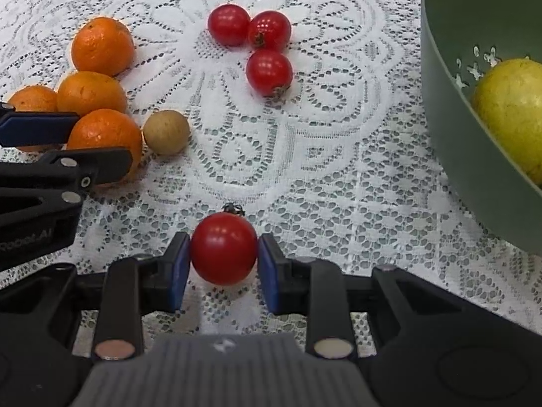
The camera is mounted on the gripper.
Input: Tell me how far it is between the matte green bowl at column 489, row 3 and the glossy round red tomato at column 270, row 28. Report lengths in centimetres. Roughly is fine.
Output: I'd say 15 centimetres.
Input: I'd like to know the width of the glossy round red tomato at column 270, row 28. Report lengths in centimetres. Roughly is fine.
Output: I'd estimate 3 centimetres.
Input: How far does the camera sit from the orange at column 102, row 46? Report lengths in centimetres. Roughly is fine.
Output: I'd say 24 centimetres.
